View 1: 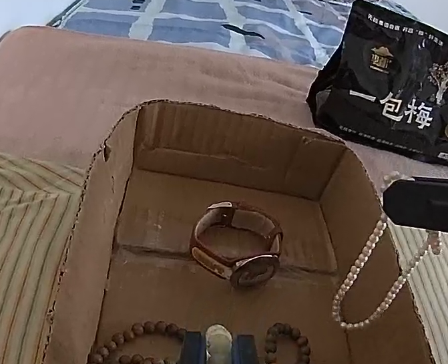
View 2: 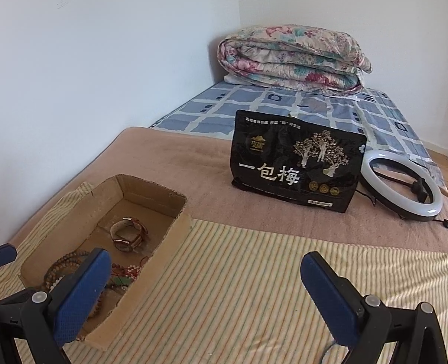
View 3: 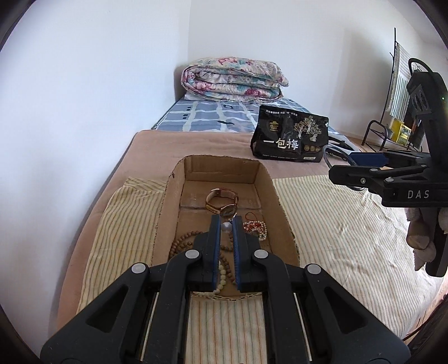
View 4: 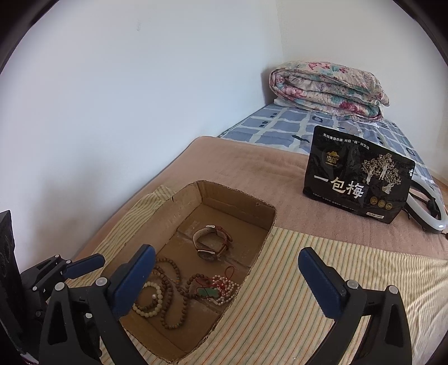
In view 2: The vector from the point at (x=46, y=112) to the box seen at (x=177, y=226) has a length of 409 millimeters.
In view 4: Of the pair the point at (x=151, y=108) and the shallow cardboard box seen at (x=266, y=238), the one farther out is the point at (x=151, y=108).
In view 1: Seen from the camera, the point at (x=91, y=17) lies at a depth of 634 millimeters.
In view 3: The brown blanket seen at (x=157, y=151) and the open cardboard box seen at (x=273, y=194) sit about 351 millimeters from each other.
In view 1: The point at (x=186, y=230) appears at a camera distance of 274 millimeters.
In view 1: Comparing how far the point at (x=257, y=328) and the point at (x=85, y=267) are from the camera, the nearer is the point at (x=85, y=267).
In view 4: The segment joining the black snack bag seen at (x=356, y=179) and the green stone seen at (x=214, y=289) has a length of 315 millimeters.
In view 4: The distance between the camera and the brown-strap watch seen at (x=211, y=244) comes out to 277 millimeters.
